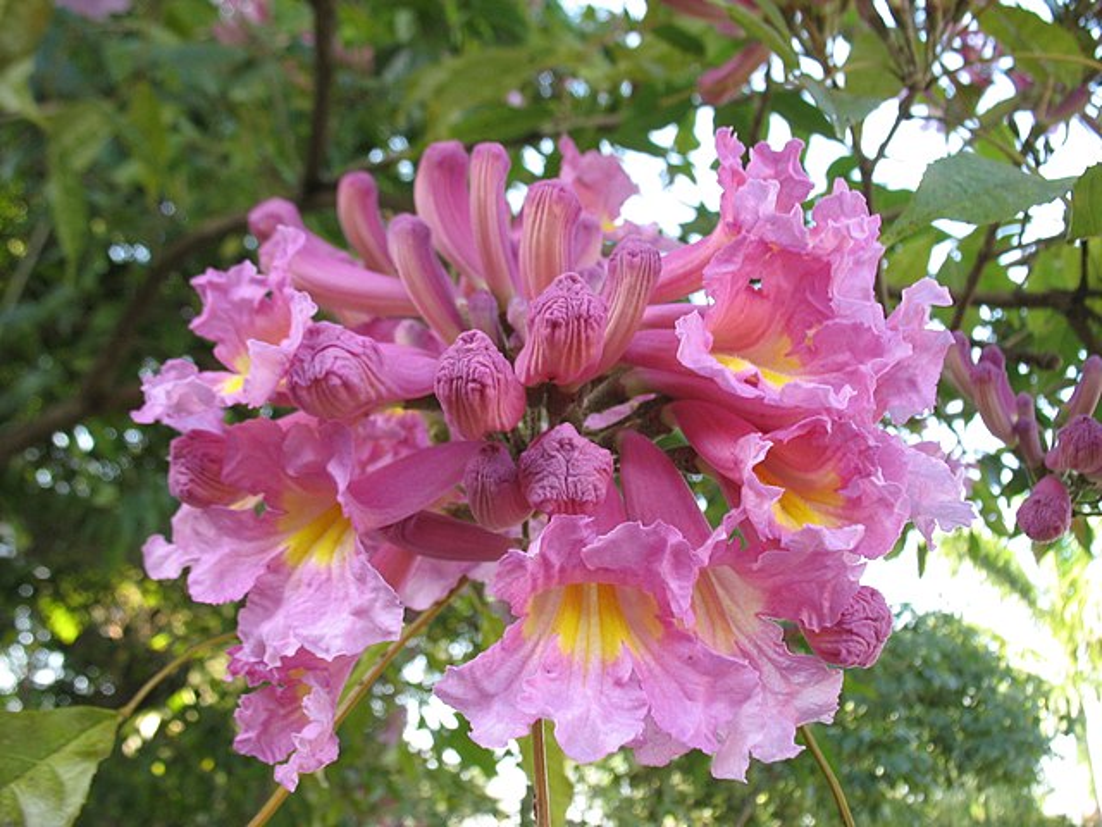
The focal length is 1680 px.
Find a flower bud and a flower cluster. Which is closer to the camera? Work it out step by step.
Flower bud: at (493, 219), depth ≈ 37.5 cm
Flower cluster: at (555, 455), depth ≈ 30.5 cm
Depths: 30.5 < 37.5
Answer: flower cluster
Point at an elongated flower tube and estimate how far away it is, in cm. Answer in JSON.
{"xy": [744, 619], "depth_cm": 31.0}
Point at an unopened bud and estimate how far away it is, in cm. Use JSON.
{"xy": [353, 373], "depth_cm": 31.7}
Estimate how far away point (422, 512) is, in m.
0.34
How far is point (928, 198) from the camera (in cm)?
32.9
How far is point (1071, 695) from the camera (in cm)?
40.2
